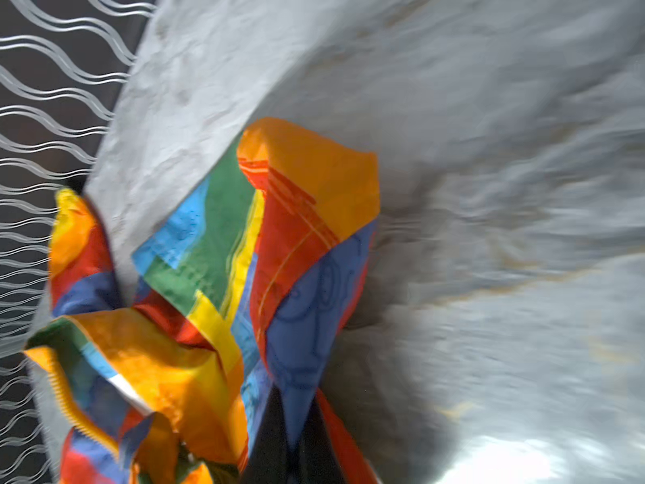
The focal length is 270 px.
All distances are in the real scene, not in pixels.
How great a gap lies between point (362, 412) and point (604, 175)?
0.507 feet

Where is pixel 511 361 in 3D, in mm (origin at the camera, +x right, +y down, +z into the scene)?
(83, 50, 133)

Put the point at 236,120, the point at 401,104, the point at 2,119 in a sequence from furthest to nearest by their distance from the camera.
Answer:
the point at 2,119 > the point at 236,120 > the point at 401,104

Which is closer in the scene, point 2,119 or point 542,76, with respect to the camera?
point 542,76

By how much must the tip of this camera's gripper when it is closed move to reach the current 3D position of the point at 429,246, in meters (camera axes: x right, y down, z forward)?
(0.065, -0.046, 0.049)

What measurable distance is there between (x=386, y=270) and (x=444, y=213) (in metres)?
0.04

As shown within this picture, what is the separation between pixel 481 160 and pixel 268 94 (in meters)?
0.13

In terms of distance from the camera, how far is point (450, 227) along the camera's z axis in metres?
0.14

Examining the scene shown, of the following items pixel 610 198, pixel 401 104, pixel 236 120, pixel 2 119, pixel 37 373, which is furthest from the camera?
pixel 37 373

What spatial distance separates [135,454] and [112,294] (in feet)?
0.62

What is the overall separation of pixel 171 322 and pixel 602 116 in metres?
0.28

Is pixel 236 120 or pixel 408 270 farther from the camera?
pixel 236 120

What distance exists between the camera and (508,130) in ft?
0.41

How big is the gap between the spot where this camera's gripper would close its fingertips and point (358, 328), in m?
0.08

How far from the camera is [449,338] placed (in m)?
0.14

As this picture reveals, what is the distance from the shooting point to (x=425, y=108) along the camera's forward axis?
0.453 ft

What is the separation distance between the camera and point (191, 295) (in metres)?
0.20

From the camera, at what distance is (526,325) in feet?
0.42

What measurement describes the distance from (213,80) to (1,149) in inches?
12.61

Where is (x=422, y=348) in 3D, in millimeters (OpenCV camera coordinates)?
(51, 52, 150)

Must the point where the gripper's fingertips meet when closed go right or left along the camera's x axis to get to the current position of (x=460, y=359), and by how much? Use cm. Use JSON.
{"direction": "right", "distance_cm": 7.9}

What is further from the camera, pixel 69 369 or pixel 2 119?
pixel 2 119

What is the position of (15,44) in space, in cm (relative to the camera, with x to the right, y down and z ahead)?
(-29.6, -17.9, 22.3)

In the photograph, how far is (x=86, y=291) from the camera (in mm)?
284

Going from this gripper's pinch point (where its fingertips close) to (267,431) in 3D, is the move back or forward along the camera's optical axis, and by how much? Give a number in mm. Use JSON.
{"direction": "back", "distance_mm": 26}

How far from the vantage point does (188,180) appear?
0.754 ft

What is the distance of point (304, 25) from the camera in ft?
0.54
